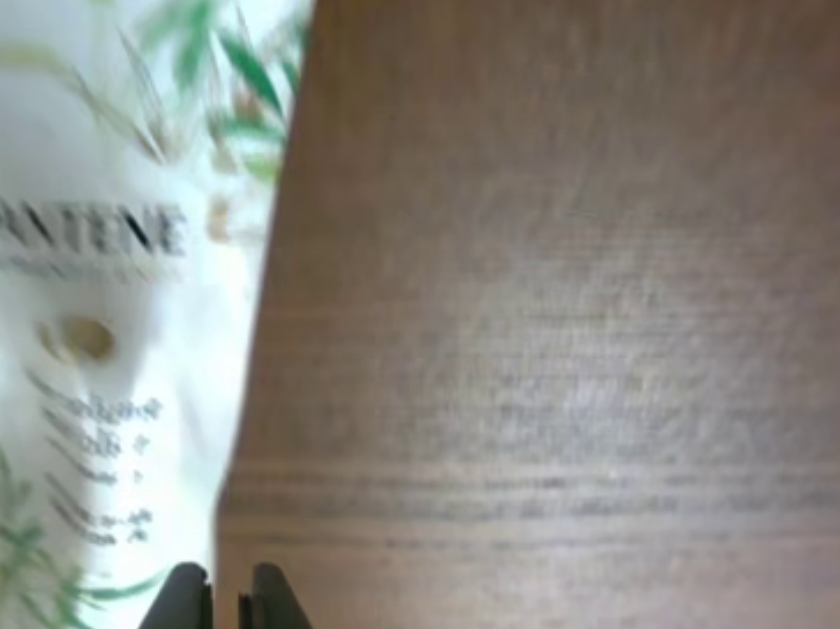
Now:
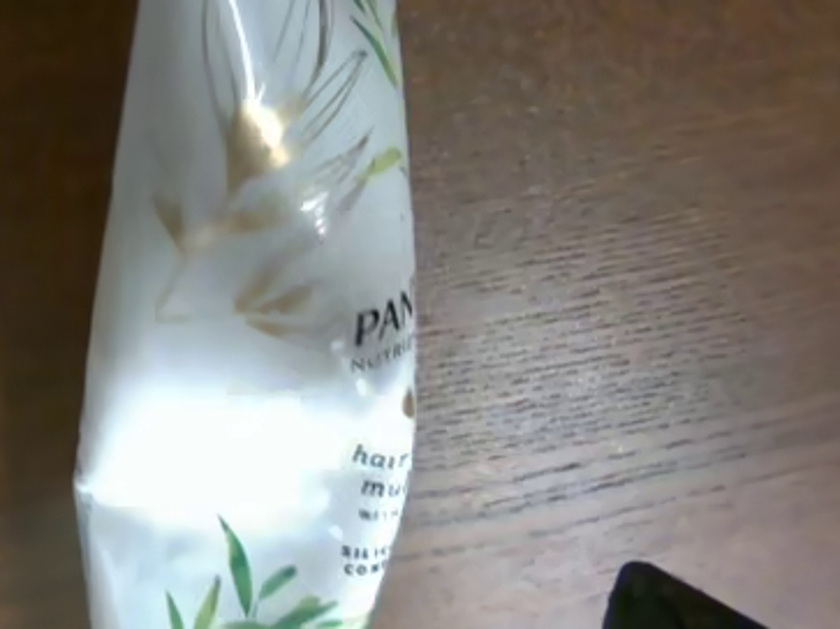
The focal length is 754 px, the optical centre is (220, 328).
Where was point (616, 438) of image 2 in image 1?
[611, 462]
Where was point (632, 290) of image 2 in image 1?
[662, 305]
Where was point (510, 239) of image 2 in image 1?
[524, 222]
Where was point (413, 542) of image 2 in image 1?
[362, 528]
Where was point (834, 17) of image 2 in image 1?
out of view
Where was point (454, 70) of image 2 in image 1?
[487, 8]
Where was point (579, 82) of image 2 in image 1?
[642, 45]
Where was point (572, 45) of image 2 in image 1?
out of view
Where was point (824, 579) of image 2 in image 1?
out of view
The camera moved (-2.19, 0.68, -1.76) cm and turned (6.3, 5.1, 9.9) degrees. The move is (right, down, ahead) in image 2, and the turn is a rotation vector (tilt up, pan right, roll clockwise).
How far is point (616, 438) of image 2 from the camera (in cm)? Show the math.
Same point in image 1: (611, 462)
Lens distortion: small
Corrected for the turn = (611, 462) rotated by (-6.3, -5.1, -9.9) degrees = (560, 479)
Disparity in x = 560 - 616 = -56 px
Pixels from centre = 560 - 220 = 340 px
Depth = (focal length * move right - pixels from centre * move ahead) / disparity = (754 * (-2.19) - 340 * (-1.76)) / (-56) = (-1651.26 - (-598.4)) / (-56) = -1052.86 / (-56) = 18.8 cm
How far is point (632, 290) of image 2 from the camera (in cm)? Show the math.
Same point in image 1: (662, 305)
Lens distortion: small
Corrected for the turn = (662, 305) rotated by (-6.3, -5.1, -9.9) degrees = (572, 320)
Disparity in x = 572 - 632 = -60 px
Pixels from centre = 572 - 220 = 352 px
Depth = (focal length * move right - pixels from centre * move ahead) / disparity = (754 * (-2.19) - 352 * (-1.76)) / (-60) = (-1651.26 - (-619.52)) / (-60) = -1031.74 / (-60) = 17.2 cm
